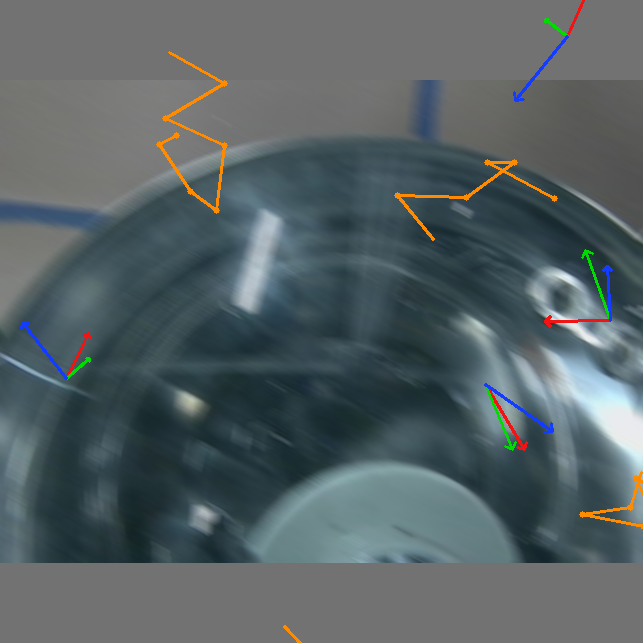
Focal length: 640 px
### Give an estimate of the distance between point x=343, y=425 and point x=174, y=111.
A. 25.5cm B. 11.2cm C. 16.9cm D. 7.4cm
C. 16.9cm

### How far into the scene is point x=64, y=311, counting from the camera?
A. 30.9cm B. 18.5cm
B. 18.5cm

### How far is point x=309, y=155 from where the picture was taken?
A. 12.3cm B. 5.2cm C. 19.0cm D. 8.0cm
C. 19.0cm

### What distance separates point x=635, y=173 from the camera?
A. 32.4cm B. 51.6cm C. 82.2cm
A. 32.4cm

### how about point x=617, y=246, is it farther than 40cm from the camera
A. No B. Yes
A. No

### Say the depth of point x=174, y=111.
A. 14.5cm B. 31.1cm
B. 31.1cm

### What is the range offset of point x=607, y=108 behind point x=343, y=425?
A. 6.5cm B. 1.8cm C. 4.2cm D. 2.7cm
C. 4.2cm

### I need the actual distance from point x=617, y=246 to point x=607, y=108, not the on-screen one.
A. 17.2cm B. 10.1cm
A. 17.2cm

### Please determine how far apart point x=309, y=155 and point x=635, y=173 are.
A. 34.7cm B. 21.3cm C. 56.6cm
B. 21.3cm

